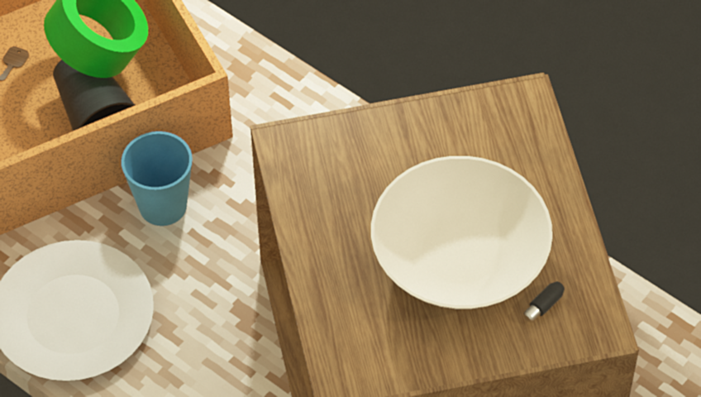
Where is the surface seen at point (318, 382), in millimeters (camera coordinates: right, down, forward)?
(-30, 175, 2137)

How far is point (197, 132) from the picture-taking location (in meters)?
2.577

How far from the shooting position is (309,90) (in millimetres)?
2655

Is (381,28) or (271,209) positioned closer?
(271,209)

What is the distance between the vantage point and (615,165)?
3.527 meters

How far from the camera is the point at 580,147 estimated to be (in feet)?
11.634

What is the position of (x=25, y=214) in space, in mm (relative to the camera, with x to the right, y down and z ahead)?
(-368, 18, 2538)

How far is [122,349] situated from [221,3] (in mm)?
1356

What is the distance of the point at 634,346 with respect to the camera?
2157 millimetres

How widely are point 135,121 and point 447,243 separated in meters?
0.458

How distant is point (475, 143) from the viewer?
229.0 cm

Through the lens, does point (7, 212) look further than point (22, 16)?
No

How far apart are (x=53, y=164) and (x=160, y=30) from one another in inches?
11.32

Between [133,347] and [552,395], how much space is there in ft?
1.656

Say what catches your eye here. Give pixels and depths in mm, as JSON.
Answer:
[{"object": "key", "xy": [14, 60], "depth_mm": 2675}]

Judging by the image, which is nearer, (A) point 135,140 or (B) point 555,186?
(B) point 555,186

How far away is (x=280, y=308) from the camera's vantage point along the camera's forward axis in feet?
8.148

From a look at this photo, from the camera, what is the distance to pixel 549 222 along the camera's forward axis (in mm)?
2186
